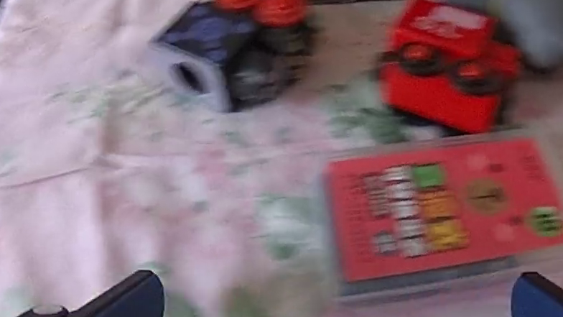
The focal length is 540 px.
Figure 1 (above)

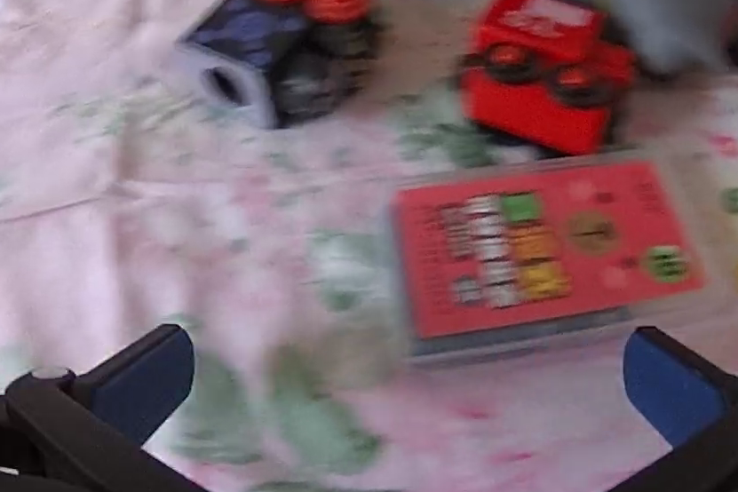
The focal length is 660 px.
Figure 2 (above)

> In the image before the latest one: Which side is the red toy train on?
Right.
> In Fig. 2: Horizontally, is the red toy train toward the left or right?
Right.
